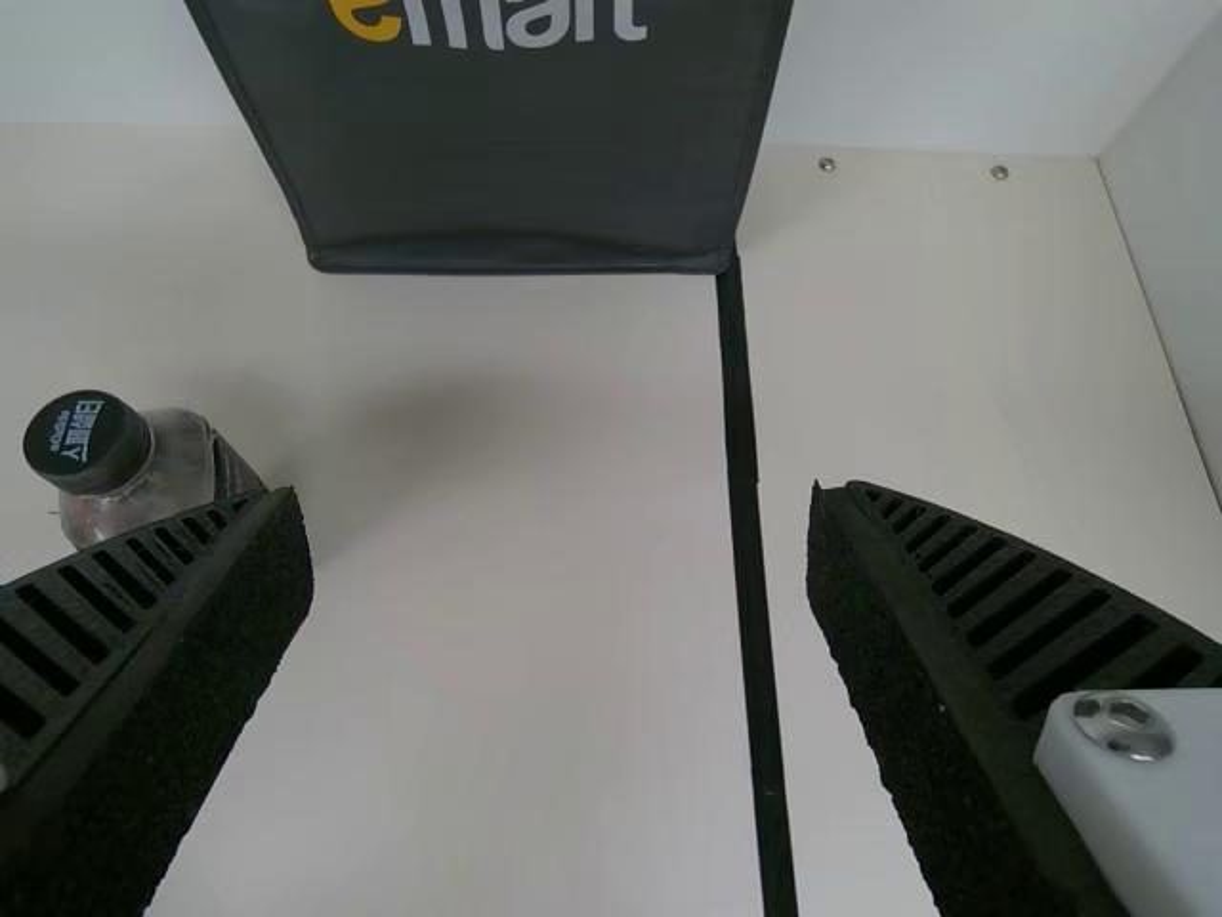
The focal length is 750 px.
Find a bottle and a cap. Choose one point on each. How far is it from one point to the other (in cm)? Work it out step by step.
Bottle: at (128, 469), depth ≈ 29.6 cm
Cap: at (86, 440), depth ≈ 28.7 cm
Gap in the image plane ≈ 1.5 cm
Depth gap = 29.6 - 28.7 = 0.9 cm
Distance = sqrt(gap in the image plane^2 + depth gap^2) = sqrt(1.5^2 + 0.9^2) = 1.7 cm
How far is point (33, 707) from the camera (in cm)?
7.0
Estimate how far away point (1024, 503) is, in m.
0.474
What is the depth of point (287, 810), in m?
0.381
